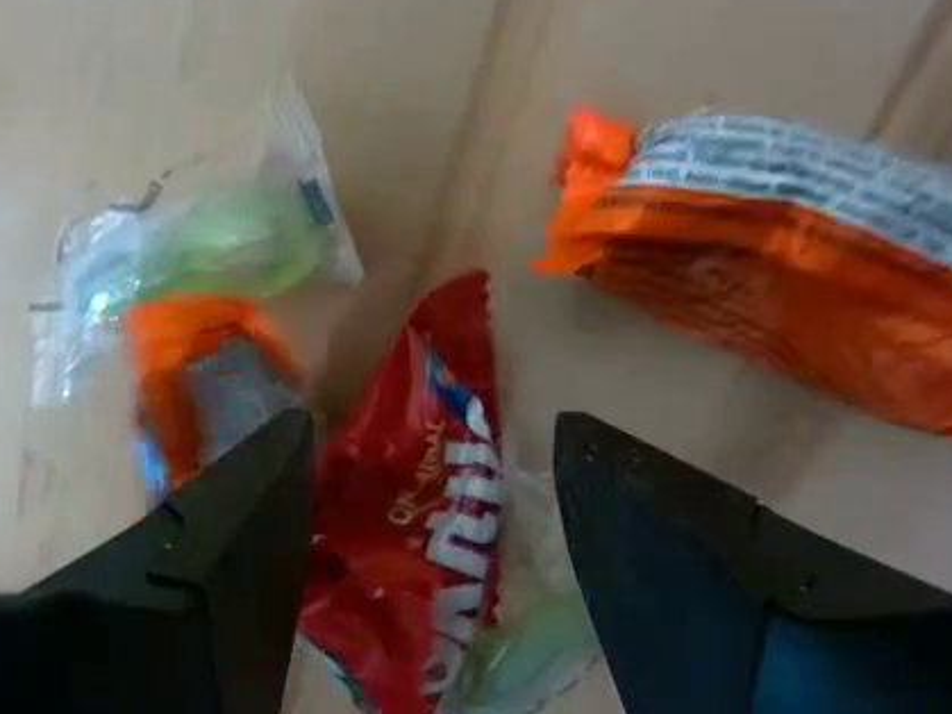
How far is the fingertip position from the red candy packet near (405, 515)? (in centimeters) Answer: 1.6
